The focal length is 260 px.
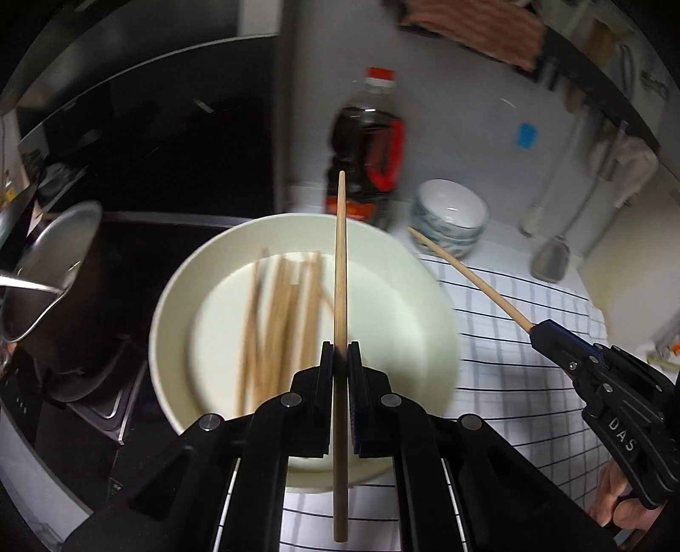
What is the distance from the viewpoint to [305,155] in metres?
0.395

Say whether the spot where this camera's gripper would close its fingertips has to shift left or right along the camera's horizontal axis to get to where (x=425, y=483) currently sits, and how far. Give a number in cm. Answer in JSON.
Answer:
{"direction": "right", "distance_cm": 2.0}

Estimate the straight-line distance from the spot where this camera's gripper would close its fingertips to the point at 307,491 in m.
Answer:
0.105

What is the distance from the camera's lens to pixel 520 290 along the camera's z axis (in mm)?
365

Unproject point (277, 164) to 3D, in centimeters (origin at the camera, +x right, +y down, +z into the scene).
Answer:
(-8.9, -16.9, 33.4)

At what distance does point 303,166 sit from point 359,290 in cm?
24.5

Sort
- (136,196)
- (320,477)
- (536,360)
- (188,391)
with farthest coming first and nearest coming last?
(136,196) → (536,360) → (188,391) → (320,477)

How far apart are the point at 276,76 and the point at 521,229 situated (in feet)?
1.692

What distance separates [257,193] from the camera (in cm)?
36.2

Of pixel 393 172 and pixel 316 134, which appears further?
pixel 316 134

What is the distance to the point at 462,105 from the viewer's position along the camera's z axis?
291 mm

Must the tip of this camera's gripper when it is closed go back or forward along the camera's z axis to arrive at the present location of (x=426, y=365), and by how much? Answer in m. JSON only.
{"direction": "forward", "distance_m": 0.130}

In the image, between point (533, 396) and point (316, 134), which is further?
point (316, 134)

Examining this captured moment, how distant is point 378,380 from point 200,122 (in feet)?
1.232

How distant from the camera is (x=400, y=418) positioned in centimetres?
7.0

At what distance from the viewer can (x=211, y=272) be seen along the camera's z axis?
0.908 ft

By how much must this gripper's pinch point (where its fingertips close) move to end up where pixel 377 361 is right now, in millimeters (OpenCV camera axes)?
(39, 46, 132)

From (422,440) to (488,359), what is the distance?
304 millimetres

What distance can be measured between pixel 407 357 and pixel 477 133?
35.4cm

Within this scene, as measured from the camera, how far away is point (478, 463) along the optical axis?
4.9 cm

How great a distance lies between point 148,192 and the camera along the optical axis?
364 mm

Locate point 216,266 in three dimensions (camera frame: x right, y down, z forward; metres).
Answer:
(-0.144, -0.021, 0.281)

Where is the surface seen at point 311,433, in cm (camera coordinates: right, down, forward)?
(-0.8, 4.4, 6.8)

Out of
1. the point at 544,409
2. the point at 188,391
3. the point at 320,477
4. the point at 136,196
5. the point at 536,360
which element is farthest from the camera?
the point at 136,196

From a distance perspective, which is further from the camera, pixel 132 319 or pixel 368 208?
pixel 368 208

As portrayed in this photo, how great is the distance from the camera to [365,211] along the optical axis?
13.26 inches

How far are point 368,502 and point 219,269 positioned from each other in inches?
11.88
